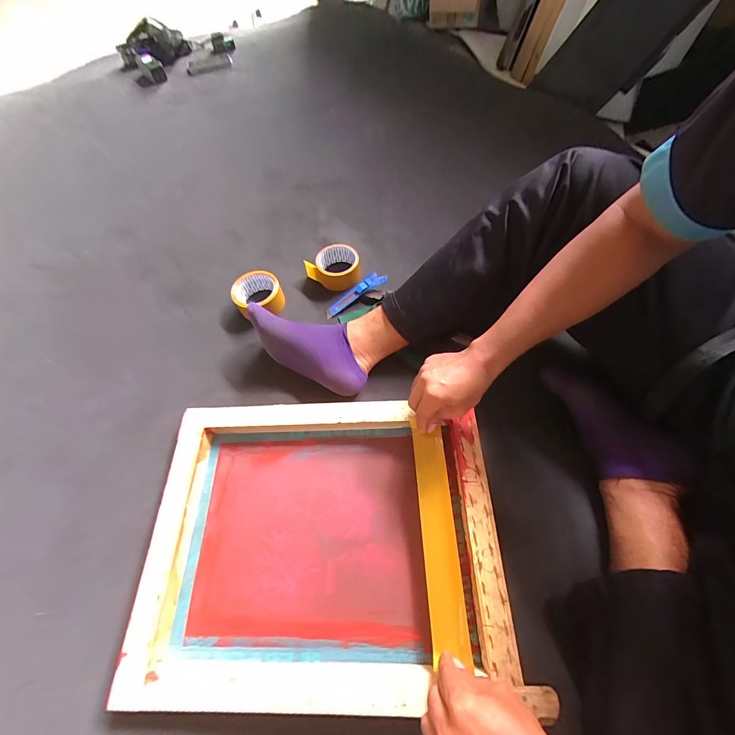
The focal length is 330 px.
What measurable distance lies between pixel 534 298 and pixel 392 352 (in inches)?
9.30

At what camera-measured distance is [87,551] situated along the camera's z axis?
1.590 feet

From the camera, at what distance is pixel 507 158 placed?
1.001 m

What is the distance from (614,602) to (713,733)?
0.359ft

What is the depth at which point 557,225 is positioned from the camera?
1.516 ft

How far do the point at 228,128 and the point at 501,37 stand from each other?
41.35 inches

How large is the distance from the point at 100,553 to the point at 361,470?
405 mm

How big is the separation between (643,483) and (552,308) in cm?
26.8

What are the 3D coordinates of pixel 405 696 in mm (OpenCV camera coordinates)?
(43, 377, 372)

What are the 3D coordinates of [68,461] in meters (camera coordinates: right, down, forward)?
(-0.489, 0.154, 0.531)

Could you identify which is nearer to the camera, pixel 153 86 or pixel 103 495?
pixel 103 495

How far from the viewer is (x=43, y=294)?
2.311ft

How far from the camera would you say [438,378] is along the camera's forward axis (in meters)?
0.430

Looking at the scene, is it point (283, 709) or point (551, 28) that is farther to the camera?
point (551, 28)

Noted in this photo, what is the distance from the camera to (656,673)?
1.118 feet

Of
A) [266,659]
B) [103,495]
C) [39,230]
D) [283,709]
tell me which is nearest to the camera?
[283,709]

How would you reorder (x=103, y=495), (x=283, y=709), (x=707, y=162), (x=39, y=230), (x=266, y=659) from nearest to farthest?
(x=707, y=162), (x=283, y=709), (x=266, y=659), (x=103, y=495), (x=39, y=230)

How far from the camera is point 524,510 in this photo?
47.9 centimetres

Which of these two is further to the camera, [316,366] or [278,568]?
[316,366]

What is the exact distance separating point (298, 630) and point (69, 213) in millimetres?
1074

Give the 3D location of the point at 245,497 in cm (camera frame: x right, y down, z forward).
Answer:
(-18.8, 20.1, 50.4)

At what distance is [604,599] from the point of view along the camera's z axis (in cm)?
39.8

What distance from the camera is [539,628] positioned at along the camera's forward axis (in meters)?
0.405
